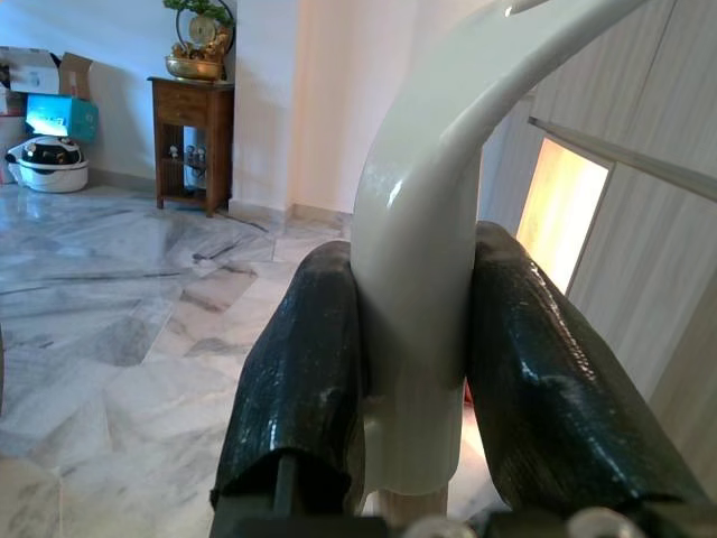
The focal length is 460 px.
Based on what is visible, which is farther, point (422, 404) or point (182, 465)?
point (182, 465)

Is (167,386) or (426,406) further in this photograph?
(167,386)

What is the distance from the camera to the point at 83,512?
87.5cm

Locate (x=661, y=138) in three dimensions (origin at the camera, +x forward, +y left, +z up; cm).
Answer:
(78.9, -52.8, 21.8)

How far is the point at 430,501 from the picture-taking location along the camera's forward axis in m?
0.103

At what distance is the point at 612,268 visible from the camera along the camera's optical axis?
33.19 inches

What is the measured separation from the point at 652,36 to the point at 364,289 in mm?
1056

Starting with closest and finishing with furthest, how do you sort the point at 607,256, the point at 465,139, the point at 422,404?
1. the point at 465,139
2. the point at 422,404
3. the point at 607,256

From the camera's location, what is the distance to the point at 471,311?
7.7 centimetres

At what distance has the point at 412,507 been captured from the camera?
10.1cm

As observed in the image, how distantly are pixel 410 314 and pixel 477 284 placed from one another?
0.49 inches

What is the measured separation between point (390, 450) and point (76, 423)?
1.230 m

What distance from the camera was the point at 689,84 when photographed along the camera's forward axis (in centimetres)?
74.5

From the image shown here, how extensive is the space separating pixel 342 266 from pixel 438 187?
23 millimetres

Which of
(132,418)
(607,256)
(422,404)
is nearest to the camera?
(422,404)

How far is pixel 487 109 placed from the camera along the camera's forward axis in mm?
61

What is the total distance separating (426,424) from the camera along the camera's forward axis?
0.283 feet

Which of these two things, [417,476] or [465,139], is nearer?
[465,139]

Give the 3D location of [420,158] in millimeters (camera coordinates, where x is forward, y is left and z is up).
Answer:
(65, -9, 15)

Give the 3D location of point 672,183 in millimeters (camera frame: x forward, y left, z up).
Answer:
(734, -509, 131)

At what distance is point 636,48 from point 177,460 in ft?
4.245

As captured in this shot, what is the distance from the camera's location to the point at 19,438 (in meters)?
1.009
